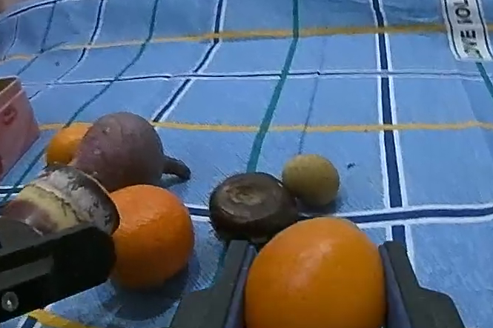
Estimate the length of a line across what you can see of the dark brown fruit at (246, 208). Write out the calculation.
Real span ≈ 3.5 cm
Opposite edges: (215, 230), (283, 184)
Span in pixels = √((283 − 215)² + (230 − 184)²) = 82 px
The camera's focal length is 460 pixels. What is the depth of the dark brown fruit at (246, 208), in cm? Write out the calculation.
Distance from the camera = focal length × real span / span in pixels = 460 × 3.5 / 82 = 19.6 cm
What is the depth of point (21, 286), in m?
0.092
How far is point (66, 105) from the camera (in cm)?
33.9
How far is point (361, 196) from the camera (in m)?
0.217
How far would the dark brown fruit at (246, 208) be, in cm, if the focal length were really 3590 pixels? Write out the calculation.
Distance from the camera = focal length × real span / span in pixels = 3590 × 3.5 / 82 = 153.2 cm
